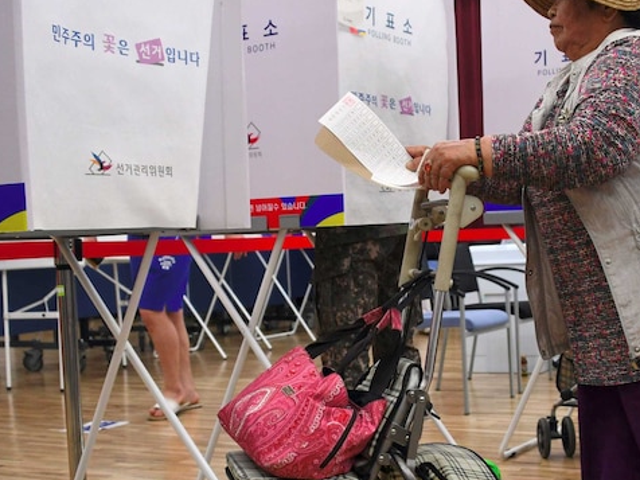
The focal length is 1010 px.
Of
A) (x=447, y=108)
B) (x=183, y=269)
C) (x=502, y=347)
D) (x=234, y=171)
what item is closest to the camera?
(x=234, y=171)

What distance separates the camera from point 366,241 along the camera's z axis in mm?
2908

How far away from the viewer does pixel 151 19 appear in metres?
2.34

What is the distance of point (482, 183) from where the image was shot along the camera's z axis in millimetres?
1789

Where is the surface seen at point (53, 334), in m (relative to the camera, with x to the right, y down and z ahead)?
(-2.03, 0.72, 7.96)

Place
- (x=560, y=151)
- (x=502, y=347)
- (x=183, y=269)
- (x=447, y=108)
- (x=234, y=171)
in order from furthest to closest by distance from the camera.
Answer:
1. (x=502, y=347)
2. (x=183, y=269)
3. (x=447, y=108)
4. (x=234, y=171)
5. (x=560, y=151)

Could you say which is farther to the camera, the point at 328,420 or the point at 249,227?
the point at 249,227

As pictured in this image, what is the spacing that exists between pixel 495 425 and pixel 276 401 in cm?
289

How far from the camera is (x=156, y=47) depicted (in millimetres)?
2351

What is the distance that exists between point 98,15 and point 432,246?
17.2 ft

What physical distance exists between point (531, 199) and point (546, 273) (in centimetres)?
14

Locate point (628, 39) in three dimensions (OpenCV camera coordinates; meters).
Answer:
(0.50, -0.33, 1.60)

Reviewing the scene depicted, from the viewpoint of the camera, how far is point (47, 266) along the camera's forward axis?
7.05 m

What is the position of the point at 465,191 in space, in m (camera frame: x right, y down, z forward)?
(0.25, -0.08, 1.73)

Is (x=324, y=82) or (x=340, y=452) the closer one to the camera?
(x=340, y=452)

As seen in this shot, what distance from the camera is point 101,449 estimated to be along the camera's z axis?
4338 millimetres

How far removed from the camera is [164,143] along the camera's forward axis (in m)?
2.37

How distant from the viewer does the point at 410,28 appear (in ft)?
10.1

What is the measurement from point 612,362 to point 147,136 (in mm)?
1195

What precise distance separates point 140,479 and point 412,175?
2.32 metres

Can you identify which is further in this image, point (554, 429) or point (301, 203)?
point (554, 429)

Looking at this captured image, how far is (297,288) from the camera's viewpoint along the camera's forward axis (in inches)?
384

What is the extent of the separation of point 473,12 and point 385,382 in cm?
1006
